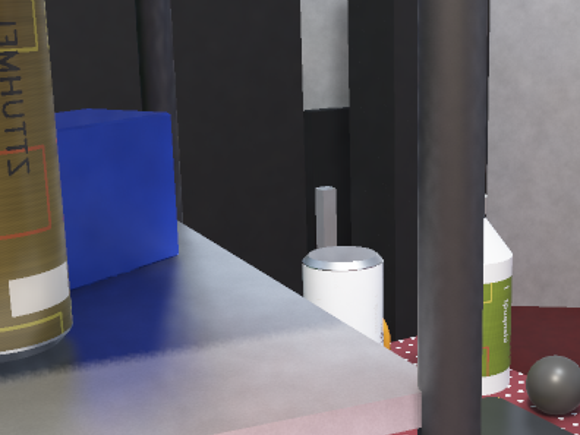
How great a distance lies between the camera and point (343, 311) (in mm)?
646

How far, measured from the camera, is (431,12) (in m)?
0.27

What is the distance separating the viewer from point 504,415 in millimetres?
708

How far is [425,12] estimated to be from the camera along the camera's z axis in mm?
269

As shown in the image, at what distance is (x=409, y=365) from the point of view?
31.5cm

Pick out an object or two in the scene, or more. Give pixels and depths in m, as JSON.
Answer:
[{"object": "ball", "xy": [555, 385], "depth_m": 0.704}]

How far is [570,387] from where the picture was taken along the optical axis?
0.70 metres

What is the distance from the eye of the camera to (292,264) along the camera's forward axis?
7.194ft

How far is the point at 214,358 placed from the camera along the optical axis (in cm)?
32.7
